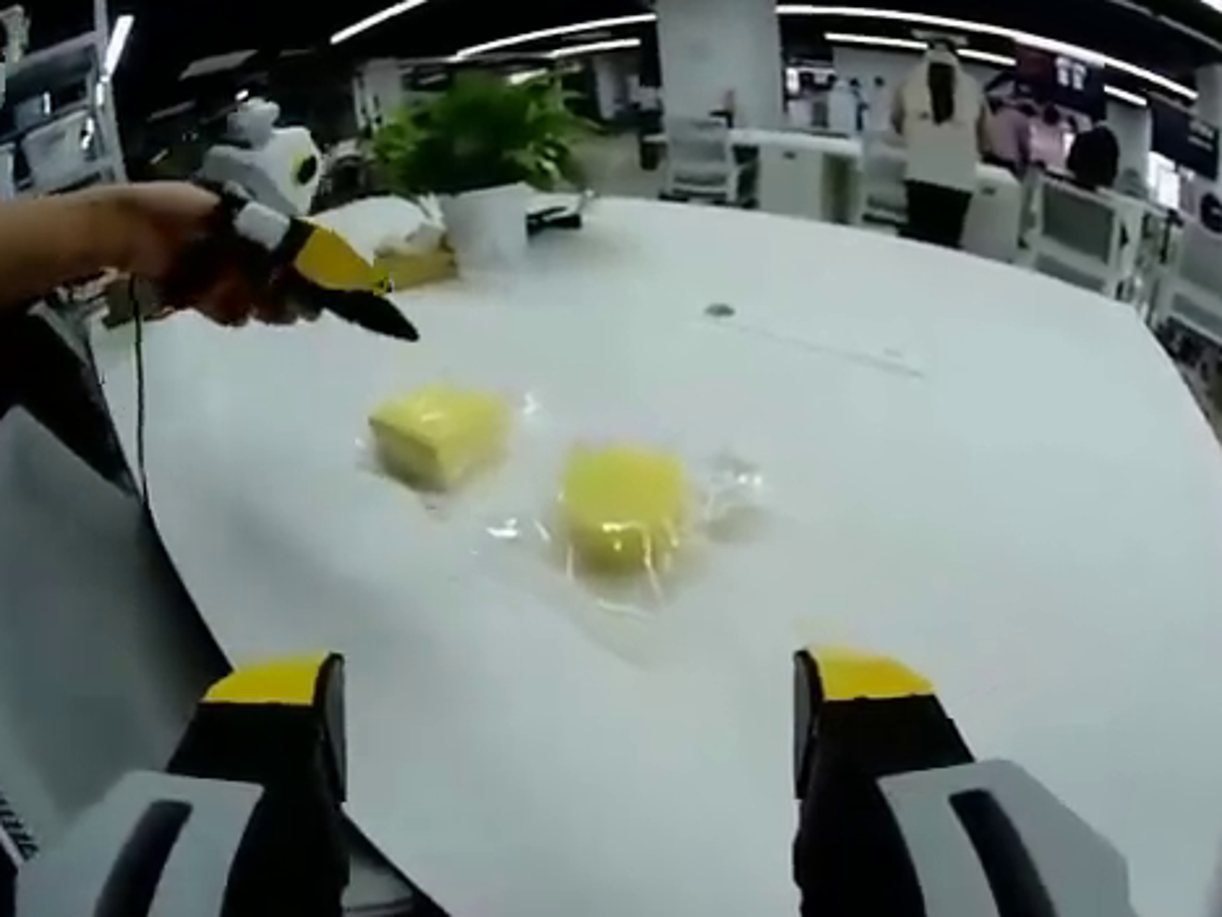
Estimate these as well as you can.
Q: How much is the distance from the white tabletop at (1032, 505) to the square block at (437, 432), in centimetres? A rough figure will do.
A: 45 cm
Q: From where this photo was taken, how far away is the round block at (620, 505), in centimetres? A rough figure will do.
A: 31 cm
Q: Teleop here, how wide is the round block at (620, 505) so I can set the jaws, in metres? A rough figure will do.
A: 0.08 m
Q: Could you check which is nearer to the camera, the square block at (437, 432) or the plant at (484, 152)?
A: the square block
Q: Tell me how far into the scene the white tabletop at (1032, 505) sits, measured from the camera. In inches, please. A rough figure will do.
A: 12 in
